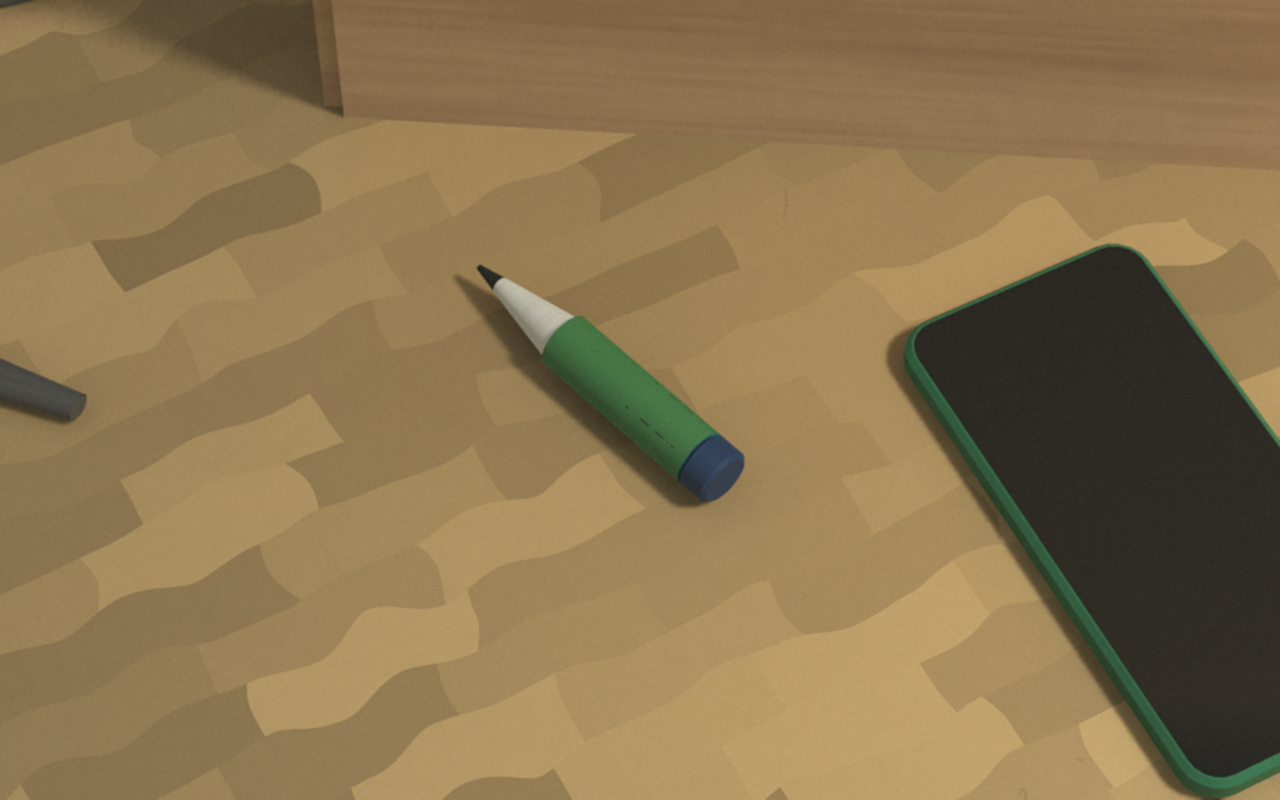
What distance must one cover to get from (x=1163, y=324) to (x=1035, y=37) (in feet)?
0.25

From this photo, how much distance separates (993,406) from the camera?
80.6 centimetres

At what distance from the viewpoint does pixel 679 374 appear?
0.82m

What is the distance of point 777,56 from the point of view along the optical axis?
0.83 metres

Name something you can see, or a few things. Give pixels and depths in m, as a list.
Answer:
- phone (1129, 494): 0.793 m

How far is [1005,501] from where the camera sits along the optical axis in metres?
0.79

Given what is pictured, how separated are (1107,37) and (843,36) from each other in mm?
64

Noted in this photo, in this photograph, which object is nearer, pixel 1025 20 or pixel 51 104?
pixel 1025 20

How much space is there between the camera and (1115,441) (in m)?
0.80

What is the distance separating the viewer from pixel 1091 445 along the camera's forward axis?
80.0 cm

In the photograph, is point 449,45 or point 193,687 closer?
point 193,687

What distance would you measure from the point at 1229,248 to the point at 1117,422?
0.07 m

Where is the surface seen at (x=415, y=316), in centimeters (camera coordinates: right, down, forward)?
(-5.6, -2.1, 82.9)

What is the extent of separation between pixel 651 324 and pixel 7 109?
179 millimetres

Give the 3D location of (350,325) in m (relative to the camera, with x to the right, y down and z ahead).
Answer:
(-0.072, -0.018, 0.827)

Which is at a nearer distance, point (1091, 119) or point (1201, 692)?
point (1201, 692)

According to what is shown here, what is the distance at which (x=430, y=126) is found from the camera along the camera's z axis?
86.1 cm

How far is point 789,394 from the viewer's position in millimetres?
817
